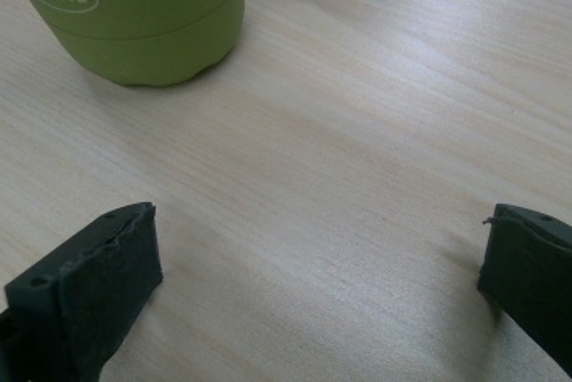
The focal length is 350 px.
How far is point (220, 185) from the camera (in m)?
0.112
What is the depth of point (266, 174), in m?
0.114
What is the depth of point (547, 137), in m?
0.122
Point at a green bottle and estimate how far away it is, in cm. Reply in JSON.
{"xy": [142, 42], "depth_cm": 10.6}
